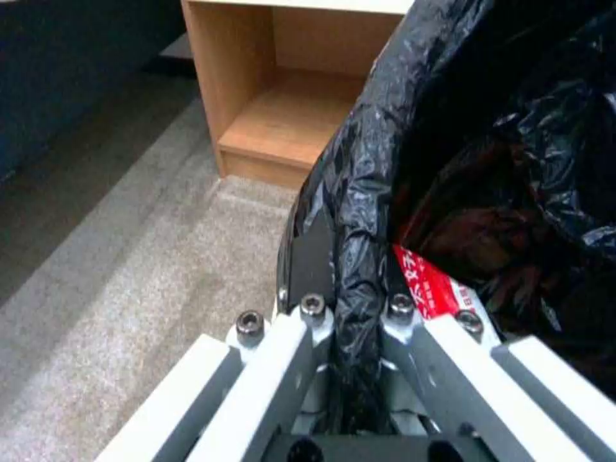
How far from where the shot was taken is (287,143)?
633 millimetres

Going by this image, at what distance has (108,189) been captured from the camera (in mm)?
692

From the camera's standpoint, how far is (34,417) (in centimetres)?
42.1

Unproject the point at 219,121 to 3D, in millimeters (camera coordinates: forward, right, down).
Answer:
(647, -180, -170)

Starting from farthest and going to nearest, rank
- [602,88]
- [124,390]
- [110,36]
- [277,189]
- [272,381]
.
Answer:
[277,189]
[110,36]
[124,390]
[602,88]
[272,381]

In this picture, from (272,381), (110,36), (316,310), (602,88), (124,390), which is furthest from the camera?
(110,36)

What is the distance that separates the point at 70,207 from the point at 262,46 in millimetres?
503

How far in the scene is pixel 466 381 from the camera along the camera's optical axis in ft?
0.225

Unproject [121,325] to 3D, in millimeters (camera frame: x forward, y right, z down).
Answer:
(496, -295, 114)

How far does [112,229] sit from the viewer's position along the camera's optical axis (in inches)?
24.40

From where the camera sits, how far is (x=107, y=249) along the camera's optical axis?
59.1cm

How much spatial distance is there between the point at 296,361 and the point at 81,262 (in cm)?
64.8

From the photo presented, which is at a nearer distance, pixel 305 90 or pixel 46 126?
pixel 46 126

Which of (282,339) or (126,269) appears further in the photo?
(126,269)

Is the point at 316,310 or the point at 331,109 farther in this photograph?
the point at 331,109

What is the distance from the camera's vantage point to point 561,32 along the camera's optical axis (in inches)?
5.97

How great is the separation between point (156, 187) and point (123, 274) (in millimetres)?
187

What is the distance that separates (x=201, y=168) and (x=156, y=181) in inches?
3.94

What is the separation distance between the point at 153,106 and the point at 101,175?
248 millimetres

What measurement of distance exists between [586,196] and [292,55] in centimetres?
74.6

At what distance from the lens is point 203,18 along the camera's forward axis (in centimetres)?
54.6

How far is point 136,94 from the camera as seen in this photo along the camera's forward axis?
3.126ft

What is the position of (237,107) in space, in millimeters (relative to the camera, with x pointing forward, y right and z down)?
(694, -153, -205)
